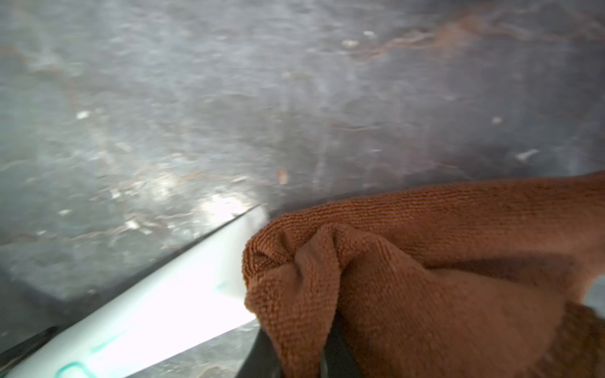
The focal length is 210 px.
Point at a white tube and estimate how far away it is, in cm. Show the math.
Pixel: (183, 306)
Opposite edges: (131, 287), (175, 354)
Size in pixels = √((175 − 131)² + (354 − 287)²) = 80 px
Physical size ≈ 4.2 cm
Distance = focal length × physical size / size in pixels = 210 × 4.2 / 80 = 11.0 cm
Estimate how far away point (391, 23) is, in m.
0.076
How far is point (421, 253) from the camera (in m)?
0.090
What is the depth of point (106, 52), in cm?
8.1
